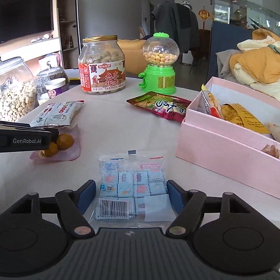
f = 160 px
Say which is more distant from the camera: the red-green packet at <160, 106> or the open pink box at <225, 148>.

The more distant is the red-green packet.

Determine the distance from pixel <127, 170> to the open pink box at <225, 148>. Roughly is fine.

It's about 0.11 m.

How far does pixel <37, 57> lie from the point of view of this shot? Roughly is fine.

The camera is 1.59 m from pixel <37, 57>.

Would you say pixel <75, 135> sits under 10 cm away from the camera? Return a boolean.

false

